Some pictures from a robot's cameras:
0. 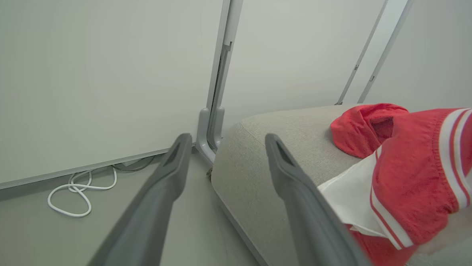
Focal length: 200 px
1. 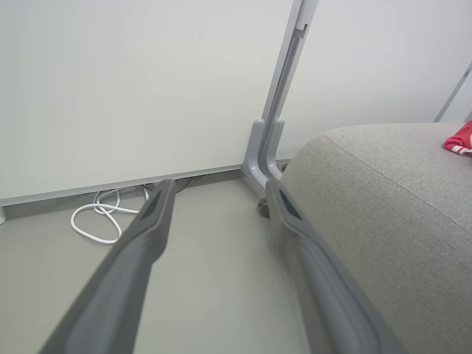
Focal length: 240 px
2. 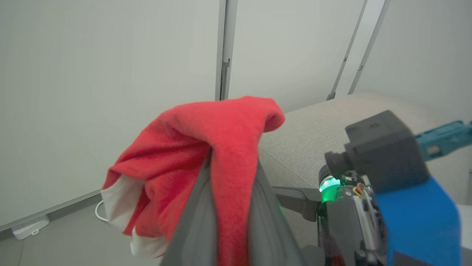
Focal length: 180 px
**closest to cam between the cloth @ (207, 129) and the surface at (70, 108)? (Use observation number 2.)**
The cloth @ (207, 129) is in front.

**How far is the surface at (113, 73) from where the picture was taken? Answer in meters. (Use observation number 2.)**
Roughly 0.512 m.

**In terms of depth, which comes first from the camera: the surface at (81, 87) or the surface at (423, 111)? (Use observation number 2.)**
The surface at (81, 87), it seems.

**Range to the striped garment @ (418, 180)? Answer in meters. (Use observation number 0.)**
About 0.186 m from the camera.

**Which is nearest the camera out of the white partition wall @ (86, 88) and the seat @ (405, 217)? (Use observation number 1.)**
The seat is the nearer one.

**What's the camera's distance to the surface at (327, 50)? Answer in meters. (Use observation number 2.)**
Looks like 1.148 m.

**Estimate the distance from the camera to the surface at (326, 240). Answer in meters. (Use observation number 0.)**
Somewhere near 0.052 m.

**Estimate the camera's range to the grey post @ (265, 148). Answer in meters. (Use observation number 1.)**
The depth is 0.800 m.

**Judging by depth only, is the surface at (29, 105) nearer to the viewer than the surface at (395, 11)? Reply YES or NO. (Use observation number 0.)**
YES

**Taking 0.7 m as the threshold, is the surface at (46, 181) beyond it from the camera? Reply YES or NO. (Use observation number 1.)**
NO

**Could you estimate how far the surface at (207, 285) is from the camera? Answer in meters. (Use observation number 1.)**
Approximately 0.526 m.

